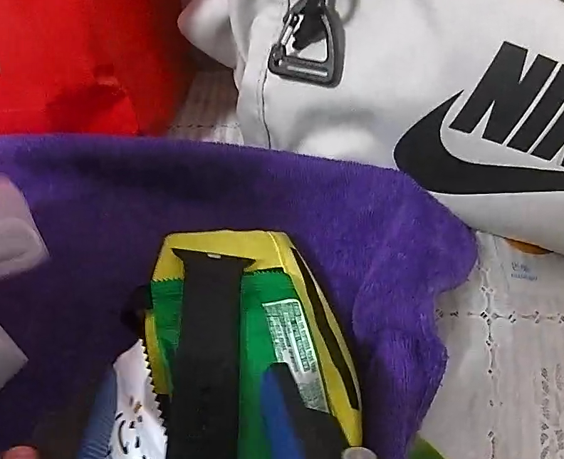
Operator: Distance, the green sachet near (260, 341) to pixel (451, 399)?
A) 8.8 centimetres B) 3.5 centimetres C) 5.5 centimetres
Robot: A)
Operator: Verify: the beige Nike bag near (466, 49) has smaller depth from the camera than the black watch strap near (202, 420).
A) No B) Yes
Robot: A)
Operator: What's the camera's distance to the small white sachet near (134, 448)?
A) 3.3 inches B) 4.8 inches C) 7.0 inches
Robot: B)
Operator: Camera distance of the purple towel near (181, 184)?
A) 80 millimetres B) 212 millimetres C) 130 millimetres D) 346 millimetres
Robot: B)
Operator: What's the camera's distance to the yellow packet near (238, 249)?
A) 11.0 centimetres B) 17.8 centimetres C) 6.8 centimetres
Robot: B)
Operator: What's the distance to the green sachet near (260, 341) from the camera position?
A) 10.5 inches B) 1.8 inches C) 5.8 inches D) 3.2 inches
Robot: C)
